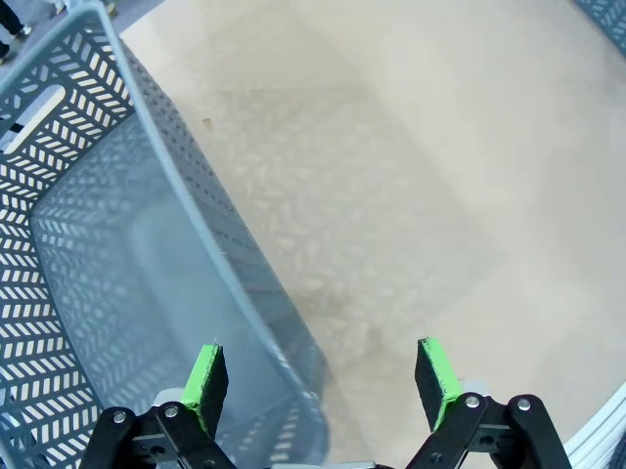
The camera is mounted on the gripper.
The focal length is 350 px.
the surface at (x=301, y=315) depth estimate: 0.25 meters.
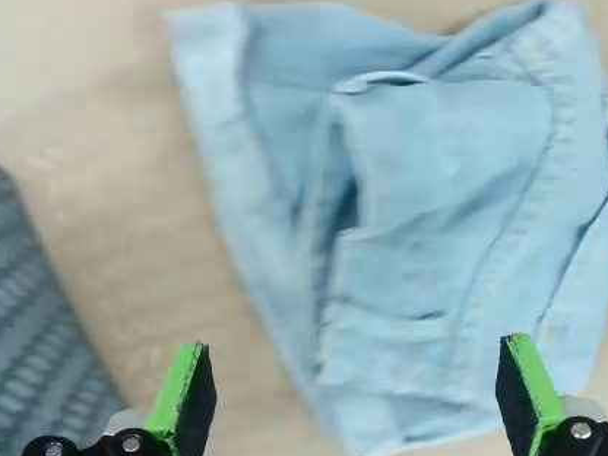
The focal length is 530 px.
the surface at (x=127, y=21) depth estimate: 0.24 meters.
